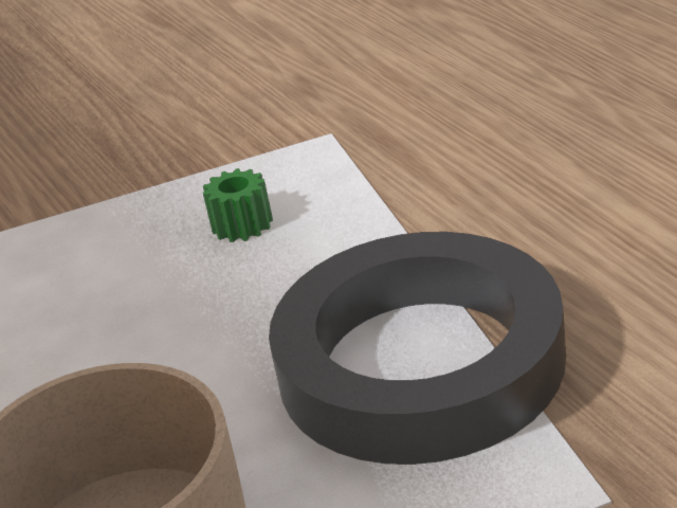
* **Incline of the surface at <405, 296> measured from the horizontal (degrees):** 90
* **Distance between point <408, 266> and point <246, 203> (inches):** 3.8
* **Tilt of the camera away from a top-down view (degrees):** 56
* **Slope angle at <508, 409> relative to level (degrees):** 90
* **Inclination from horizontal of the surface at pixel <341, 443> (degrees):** 90
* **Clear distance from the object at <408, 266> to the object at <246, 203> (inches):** 2.7
